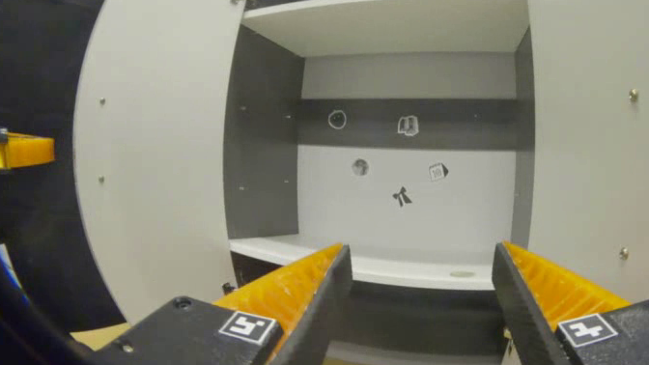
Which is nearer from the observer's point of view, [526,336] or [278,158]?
[526,336]

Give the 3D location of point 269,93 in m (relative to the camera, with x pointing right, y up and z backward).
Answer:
(-0.134, 0.223, -0.683)

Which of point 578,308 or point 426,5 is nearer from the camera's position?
point 578,308

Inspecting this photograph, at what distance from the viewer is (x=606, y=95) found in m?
0.126

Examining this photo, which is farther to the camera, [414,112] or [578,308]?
[414,112]

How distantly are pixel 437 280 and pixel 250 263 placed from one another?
401mm

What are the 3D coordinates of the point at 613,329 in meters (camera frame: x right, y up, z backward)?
(0.070, -0.053, -0.048)

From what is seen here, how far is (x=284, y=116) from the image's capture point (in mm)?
743

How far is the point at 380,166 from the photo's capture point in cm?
72.8

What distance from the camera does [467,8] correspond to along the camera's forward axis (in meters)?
0.366

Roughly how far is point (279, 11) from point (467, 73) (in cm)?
43.5

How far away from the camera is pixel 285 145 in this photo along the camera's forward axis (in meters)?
0.765

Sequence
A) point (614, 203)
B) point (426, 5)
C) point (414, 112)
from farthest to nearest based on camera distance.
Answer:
point (414, 112) → point (426, 5) → point (614, 203)

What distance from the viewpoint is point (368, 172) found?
743 millimetres

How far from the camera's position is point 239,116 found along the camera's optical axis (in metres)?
0.623

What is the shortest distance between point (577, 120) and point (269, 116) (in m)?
0.622

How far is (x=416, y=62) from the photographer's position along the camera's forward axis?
2.101 feet

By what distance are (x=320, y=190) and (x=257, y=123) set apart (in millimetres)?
259

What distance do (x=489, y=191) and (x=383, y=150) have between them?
27.0 centimetres

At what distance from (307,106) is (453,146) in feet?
1.272

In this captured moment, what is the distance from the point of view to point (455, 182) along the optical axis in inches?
25.76

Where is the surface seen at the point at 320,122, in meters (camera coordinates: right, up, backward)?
(-0.014, 0.171, -0.778)

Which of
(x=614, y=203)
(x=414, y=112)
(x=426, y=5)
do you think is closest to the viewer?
(x=614, y=203)
